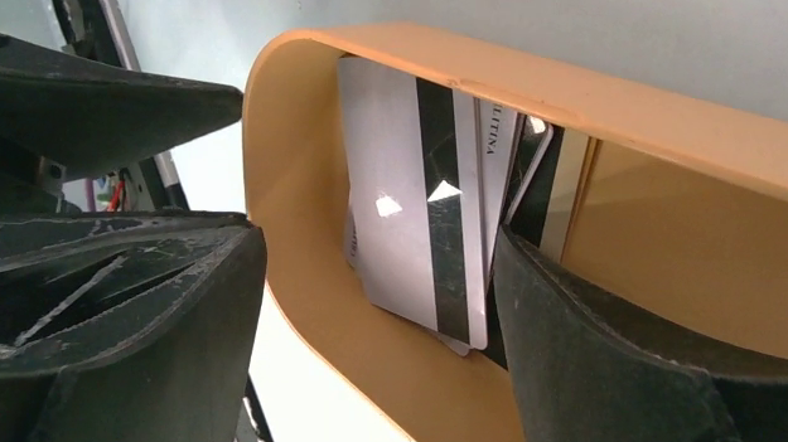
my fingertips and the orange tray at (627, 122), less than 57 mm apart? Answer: no
